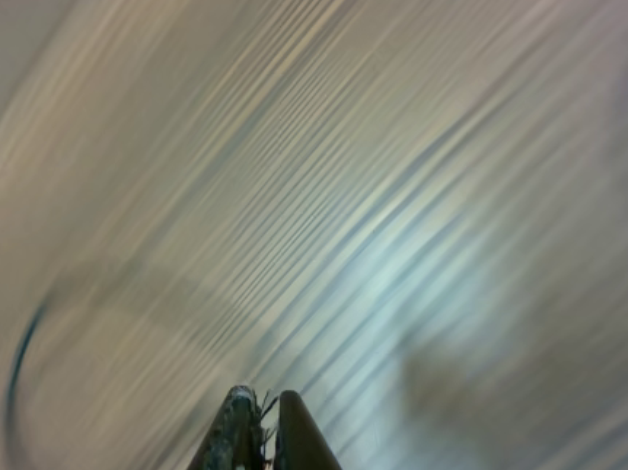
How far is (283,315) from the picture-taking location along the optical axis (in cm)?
23.4

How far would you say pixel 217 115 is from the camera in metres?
0.263

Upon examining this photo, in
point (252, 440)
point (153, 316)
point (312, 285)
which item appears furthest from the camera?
point (153, 316)

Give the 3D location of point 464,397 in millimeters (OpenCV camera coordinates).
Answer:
(63, 69, 204)

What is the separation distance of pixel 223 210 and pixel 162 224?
1.56 inches

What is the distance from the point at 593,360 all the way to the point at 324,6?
0.684ft

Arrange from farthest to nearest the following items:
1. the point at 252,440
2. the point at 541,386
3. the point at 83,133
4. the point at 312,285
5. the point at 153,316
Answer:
the point at 83,133 > the point at 153,316 > the point at 312,285 > the point at 541,386 > the point at 252,440

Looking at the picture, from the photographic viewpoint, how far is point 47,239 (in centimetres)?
28.9

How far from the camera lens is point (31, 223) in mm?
296

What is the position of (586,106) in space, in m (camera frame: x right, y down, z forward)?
(0.113, -0.054, 0.207)

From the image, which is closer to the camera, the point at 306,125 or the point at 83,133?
the point at 306,125

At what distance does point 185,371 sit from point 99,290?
7.6cm

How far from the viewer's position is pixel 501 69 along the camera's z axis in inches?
8.67

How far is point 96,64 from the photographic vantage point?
29.7 centimetres

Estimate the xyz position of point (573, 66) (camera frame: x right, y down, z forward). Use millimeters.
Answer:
(110, -72, 211)

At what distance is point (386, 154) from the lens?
230 mm

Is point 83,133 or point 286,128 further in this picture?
point 83,133

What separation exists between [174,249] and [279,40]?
0.129 m

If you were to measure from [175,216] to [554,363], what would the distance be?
0.644ft

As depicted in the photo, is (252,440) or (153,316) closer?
(252,440)

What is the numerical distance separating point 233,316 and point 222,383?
3.5 centimetres

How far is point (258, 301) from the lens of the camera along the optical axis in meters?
0.239

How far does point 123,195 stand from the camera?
27.5 cm
